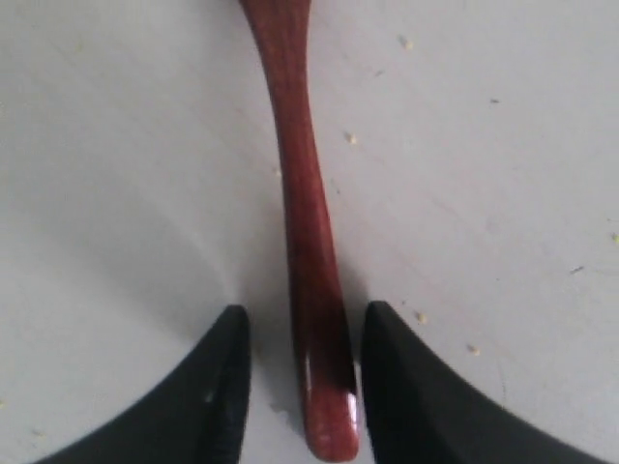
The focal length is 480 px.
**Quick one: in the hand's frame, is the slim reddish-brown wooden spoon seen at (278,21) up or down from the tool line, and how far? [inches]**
up by 2.9

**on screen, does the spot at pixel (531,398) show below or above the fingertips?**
below

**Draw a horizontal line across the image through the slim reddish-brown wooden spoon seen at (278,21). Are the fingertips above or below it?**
below

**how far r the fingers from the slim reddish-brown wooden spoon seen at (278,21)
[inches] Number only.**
3.0

